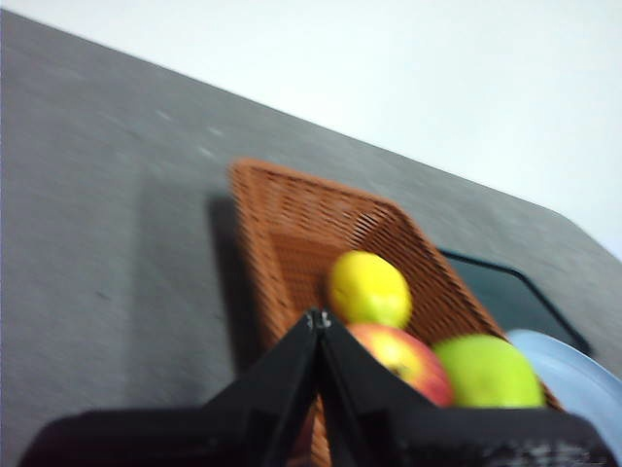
Q1. From this vantage point, how far off is the basket located at <293, 224>? Report lengths in centimetres. Round it. Just the number.
A1. 42

Q2. From this vantage point, how far off is the surface at <324, 314>? Report lengths in centimetres. Round it. Just the number.
A2. 13

Q3. From this vantage point, how far off is the yellow lemon located at <368, 288>? Report lengths in centimetres. Round it. Just the number.
A3. 31

